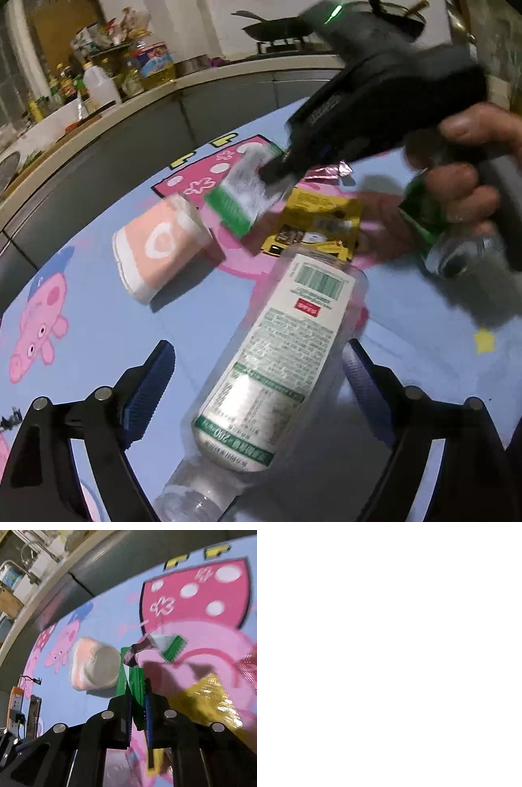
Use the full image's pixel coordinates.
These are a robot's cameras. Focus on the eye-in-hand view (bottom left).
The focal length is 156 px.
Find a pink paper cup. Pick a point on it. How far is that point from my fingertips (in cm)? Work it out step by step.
Where the fingertips would meet: at (138, 691), depth ≈ 12.9 cm
Pink paper cup: at (95, 665), depth ≈ 18.7 cm
Ahead = object depth - fingertip depth = 18.7 - 12.9 = 5.8 cm
Right of the fingertips ≈ -5.2 cm
Down from the fingertips ≈ -1.5 cm
Distance = √(ahead² + right² + down²) = √(5.8² + (-5.2)² + (-1.5)²) = 7.9 cm
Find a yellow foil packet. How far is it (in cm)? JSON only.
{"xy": [208, 696], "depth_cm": 13.6}
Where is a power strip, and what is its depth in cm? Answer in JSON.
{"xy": [15, 707], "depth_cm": 42.8}
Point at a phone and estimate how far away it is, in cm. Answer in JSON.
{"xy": [34, 713], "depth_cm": 33.6}
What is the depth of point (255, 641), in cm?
12.9
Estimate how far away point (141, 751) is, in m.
0.149
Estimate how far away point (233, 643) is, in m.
0.144
